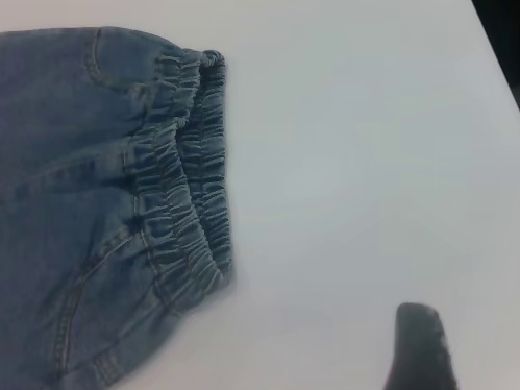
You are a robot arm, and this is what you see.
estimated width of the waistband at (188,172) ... 7 centimetres.
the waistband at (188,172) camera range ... 49 centimetres.
